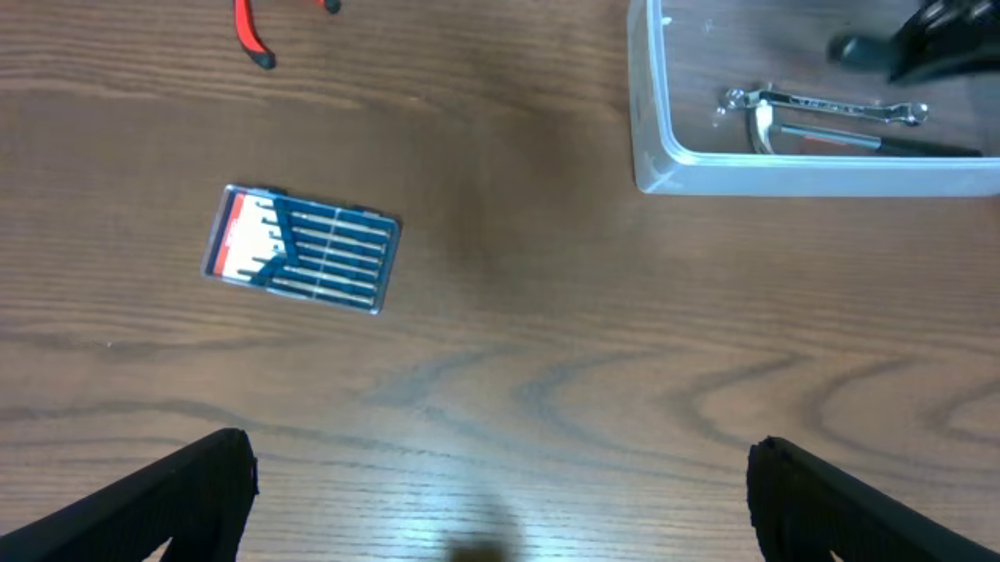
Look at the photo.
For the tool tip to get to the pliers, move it 192 millimetres to the left, 60 millimetres up and 360 millimetres forward.
